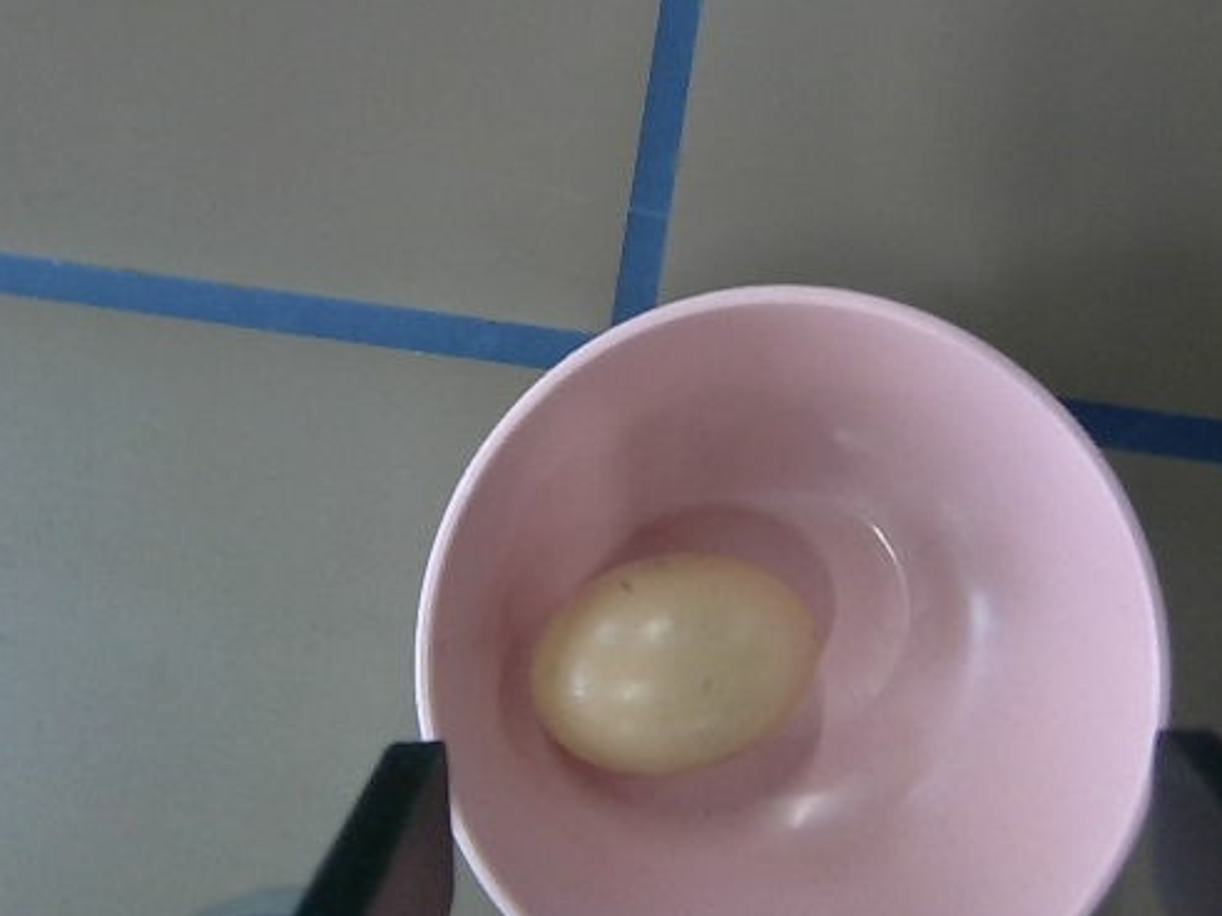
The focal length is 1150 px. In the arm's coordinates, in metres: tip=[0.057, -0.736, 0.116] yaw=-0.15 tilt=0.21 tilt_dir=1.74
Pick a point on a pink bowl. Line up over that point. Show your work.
Pink bowl: pixel (825, 434)
Going straight down, the gripper lands at: (787, 663)
Offset right in the image: about 0.009 m
Offset up in the image: about 0.047 m
Image right, in the arm's axes = (cos(yaw), sin(yaw)) = (cos(-0.15), sin(-0.15)) = (0.989, -0.149)
Image up, in the arm's axes = (-sin(yaw), cos(yaw)) = (0.149, 0.989)
Move = offset right * image right + offset up * image up = 0.009 * (0.989, -0.149) + 0.047 * (0.149, 0.989) = (0.016, 0.045) m
New position = tip + move = (0.057, -0.736) + (0.016, 0.045) = (0.073, -0.691) m
Length of the move = sqrt(0.016^2 + 0.045^2) = 0.048 m
Lined up to begin with (within 0.02 m)? 0.048 >= 0.02, so no
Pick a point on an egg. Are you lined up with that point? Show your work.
Egg: pixel (675, 663)
Going straight down, the gripper lands at: (787, 663)
Offset right in the image: about -0.022 m
Offset up in the image: about 0.001 m
Image right, in the arm's axes = (cos(yaw), sin(yaw)) = (cos(-0.15), sin(-0.15)) = (0.989, -0.149)
Image up, in the arm's axes = (-sin(yaw), cos(yaw)) = (0.149, 0.989)
Move = offset right * image right + offset up * image up = -0.022 * (0.989, -0.149) + 0.001 * (0.149, 0.989) = (-0.022, 0.004) m
New position = tip + move = (0.057, -0.736) + (-0.022, 0.004) = (0.035, -0.732) m
Length of the move = sqrt((-0.022)^2 + 0.004^2) = 0.022 m
Lined up (within 0.02 m)? 0.022 >= 0.02, so no
